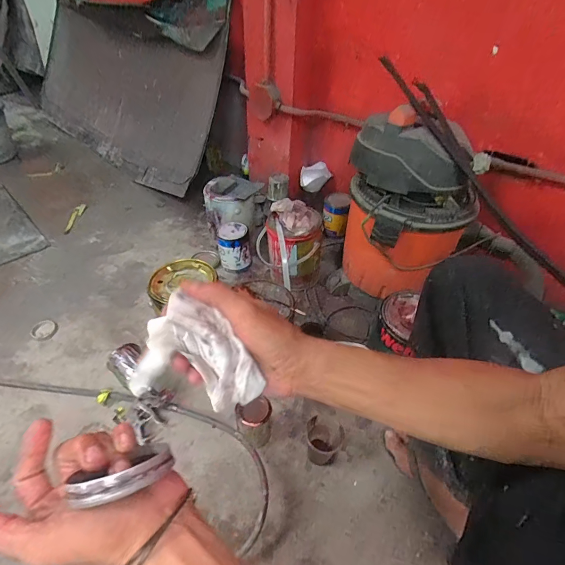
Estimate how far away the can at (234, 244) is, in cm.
118.3
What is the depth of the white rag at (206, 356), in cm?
31.4
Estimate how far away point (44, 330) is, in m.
0.972
